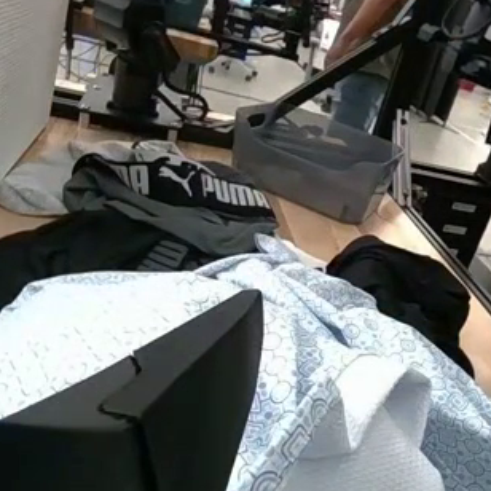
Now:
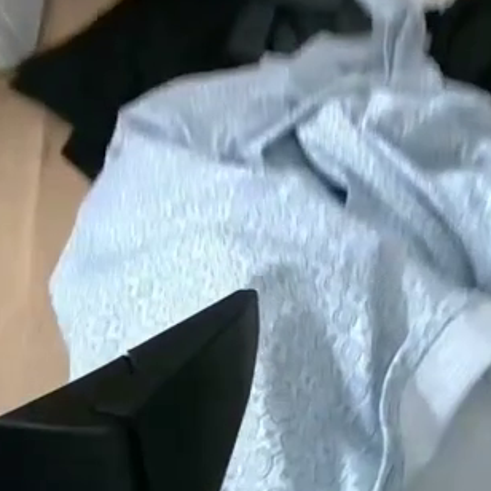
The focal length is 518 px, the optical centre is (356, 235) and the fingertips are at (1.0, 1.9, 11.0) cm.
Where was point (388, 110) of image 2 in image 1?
[296, 269]
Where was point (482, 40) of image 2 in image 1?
[359, 272]
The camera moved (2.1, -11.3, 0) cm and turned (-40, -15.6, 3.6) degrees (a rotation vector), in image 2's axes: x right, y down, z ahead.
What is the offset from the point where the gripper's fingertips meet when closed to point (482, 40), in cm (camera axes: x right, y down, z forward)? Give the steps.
Same point in image 1: (359, 272)
Lens distortion: small
With the camera's turn undone = (359, 272) rotated by (40, 15.6, -3.6) degrees = (518, -157)
Shift in y = -157 − 40 = -197 px
Pixels from centre = -157 − 235 = -392 px
Depth = (focal length × move down − pixels from centre × move ahead) / shift = (518 × (-11.3) − (-392) × 0) / (-197) = (-5853.4 − 0) / (-197) = -5853.4 / (-197) = 29.7 cm
Right of the camera = (x − centre x) × depth / focal length = (482 − 356) × 29.7 / 518 = 7.2 cm
Down from the camera = (y − centre y) × depth / focal length = (40 − 235) × 29.7 / 518 = -11.2 cm
Offset = (right, down, depth) − fingertips = (7.2, -11.2, 29.7) − (1.0, 1.9, 11.0) = (6.2, -13.1, 18.7) cm
Would closing now pinch that exact spot? no
